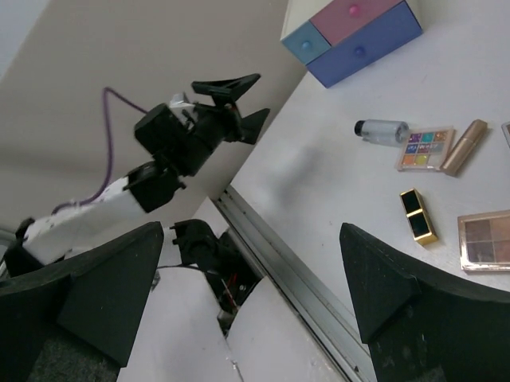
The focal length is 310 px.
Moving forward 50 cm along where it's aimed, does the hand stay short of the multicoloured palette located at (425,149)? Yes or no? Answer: no
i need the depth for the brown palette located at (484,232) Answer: approximately 35.5 cm
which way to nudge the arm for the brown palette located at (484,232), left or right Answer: right
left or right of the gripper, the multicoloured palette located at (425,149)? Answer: right
